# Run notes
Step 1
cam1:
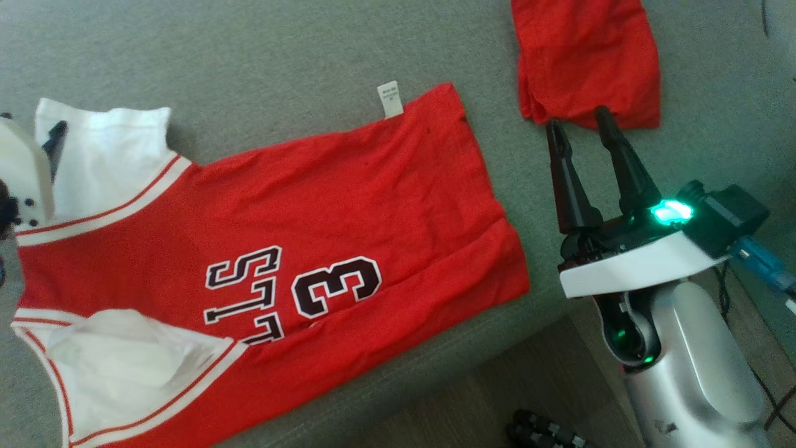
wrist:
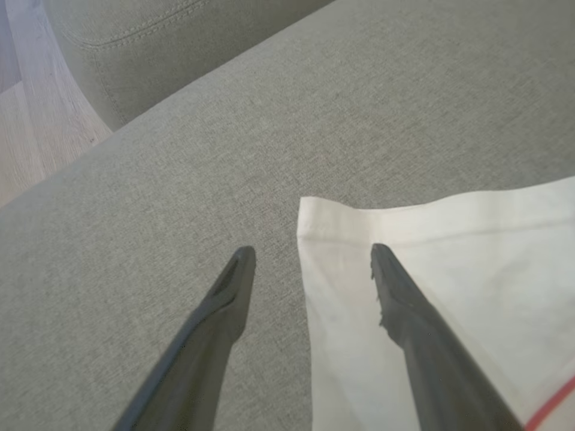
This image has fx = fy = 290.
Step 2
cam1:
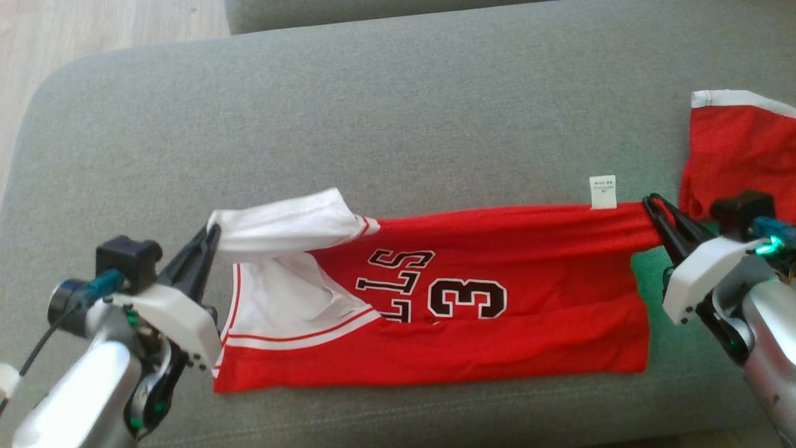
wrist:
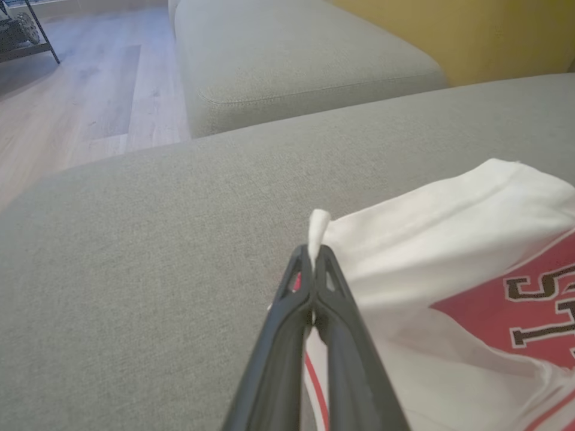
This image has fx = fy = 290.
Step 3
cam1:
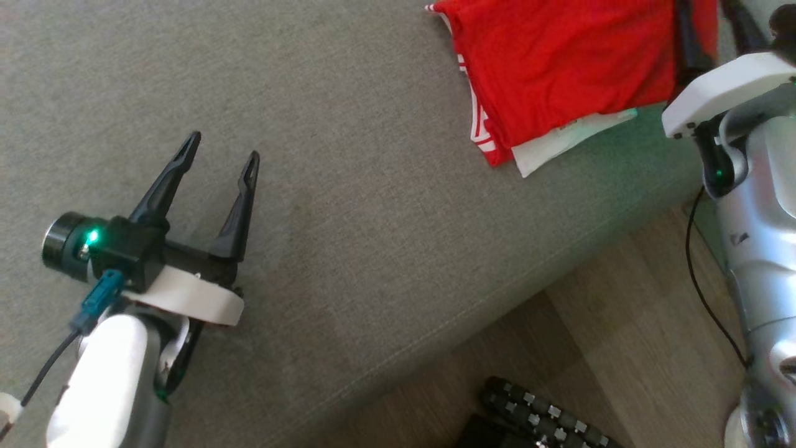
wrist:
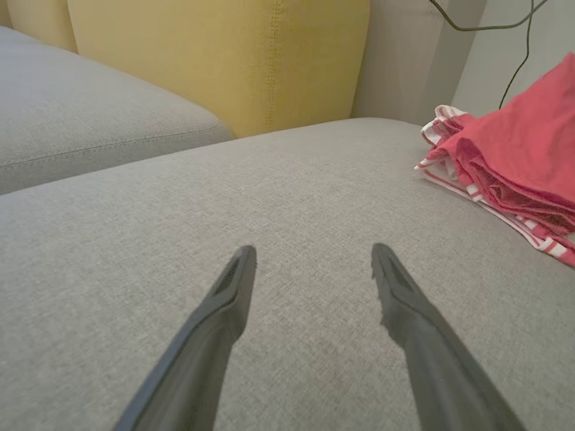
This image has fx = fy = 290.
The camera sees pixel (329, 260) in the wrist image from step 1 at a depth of 13.3 cm.
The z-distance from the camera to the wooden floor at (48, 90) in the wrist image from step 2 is 154.8 cm.
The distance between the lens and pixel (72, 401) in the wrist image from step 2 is 17.3 cm.
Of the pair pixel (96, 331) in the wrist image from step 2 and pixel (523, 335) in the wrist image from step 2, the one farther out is pixel (96, 331) in the wrist image from step 2.
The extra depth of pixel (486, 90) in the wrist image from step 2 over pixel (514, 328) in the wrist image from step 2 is 25.8 cm.
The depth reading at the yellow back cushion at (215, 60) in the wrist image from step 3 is 61.3 cm.
